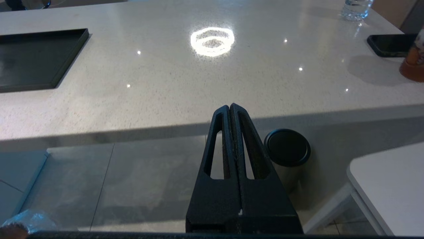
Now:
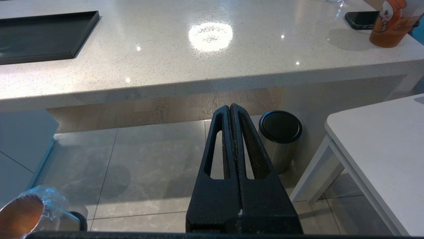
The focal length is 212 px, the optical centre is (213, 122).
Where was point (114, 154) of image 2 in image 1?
[110, 170]
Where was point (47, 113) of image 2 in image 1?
hidden
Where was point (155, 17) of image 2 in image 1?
[151, 36]
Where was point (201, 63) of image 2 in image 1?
[202, 99]
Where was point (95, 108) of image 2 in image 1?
hidden
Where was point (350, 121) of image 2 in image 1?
[377, 169]
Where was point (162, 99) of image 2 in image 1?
hidden
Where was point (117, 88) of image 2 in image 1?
[102, 131]
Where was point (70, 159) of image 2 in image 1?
[63, 175]
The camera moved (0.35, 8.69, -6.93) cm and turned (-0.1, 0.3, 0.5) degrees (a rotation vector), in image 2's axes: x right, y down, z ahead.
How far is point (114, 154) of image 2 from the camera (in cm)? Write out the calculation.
In image 1: (110, 170)
Lens distortion: small
Without the rotation = (110, 170) rotated by (0.1, -0.3, -0.5) degrees = (109, 171)
Parallax in y = 171 - 154 = 17 px
Pixels from centre = 171 - 122 = 49 px
Depth = (focal length × move down - pixels from centre × move ahead) / parallax = (212 × 8.69 - 49 × (-6.93)) / 17 = (1842.28 - (-339.57)) / 17 = 2181.85 / 17 = 128.3 cm
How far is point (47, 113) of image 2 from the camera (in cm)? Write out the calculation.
In image 1: hidden, so can't triangulate
Estimated depth ≈ 122.6 cm
